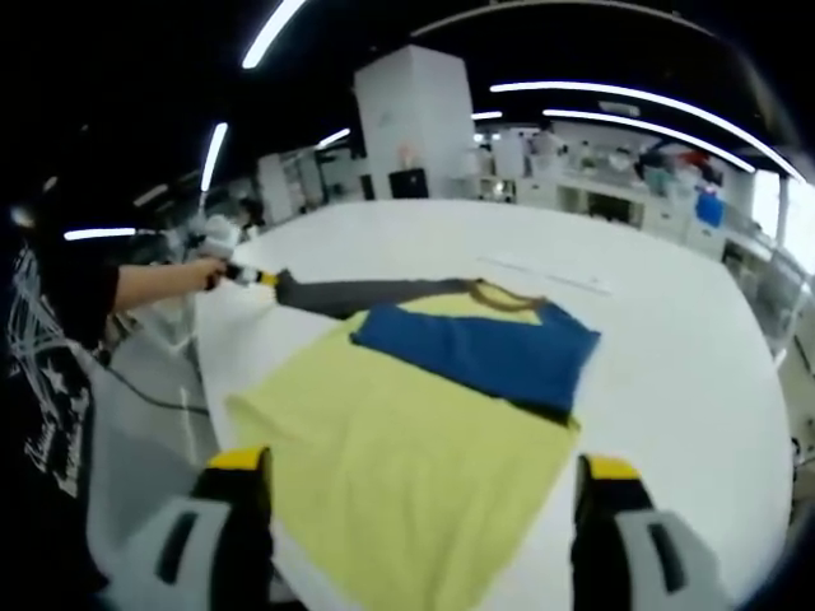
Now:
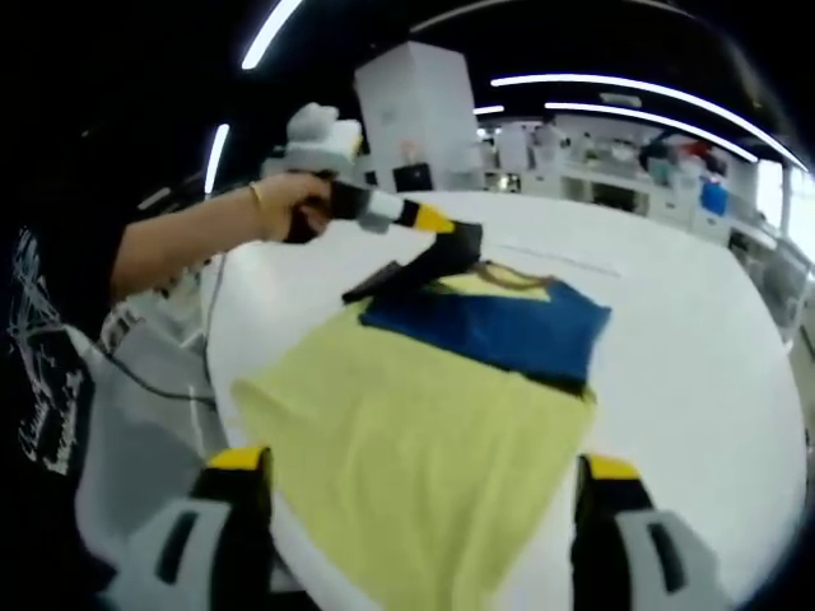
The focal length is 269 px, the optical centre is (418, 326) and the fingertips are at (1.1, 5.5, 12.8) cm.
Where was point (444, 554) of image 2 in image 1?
[428, 569]
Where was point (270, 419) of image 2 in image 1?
[262, 433]
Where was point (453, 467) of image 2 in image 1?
[438, 489]
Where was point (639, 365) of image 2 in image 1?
[626, 391]
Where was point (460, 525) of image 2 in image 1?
[443, 543]
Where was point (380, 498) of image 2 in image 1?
[368, 515]
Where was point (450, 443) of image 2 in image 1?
[435, 467]
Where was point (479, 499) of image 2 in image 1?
[462, 520]
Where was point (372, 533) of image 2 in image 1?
[360, 548]
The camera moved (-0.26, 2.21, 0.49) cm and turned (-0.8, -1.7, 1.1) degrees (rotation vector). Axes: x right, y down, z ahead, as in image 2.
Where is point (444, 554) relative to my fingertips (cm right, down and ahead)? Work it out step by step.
Match in image 1: (428, 569)
Lens distortion: too large to triangulate
Estimated depth: about 12.8 cm
Right of the camera: about 1.7 cm
Down from the camera: about 14.9 cm
Offset = (right, down, depth) - fingertips = (1.7, 14.9, 12.8) - (1.1, 5.5, 12.8) = (0.6, 9.4, 0.0) cm
Between the fingers? no
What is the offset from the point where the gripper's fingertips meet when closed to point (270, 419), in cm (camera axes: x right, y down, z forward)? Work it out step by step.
Match in image 1: (262, 433)
Lens distortion: too large to triangulate
Estimated depth: about 24.9 cm
Right of the camera: about -16.2 cm
Down from the camera: about 10.2 cm
Offset = (right, down, depth) - fingertips = (-16.2, 10.2, 24.9) - (1.1, 5.5, 12.8) = (-17.3, 4.7, 12.1) cm
Between the fingers? no
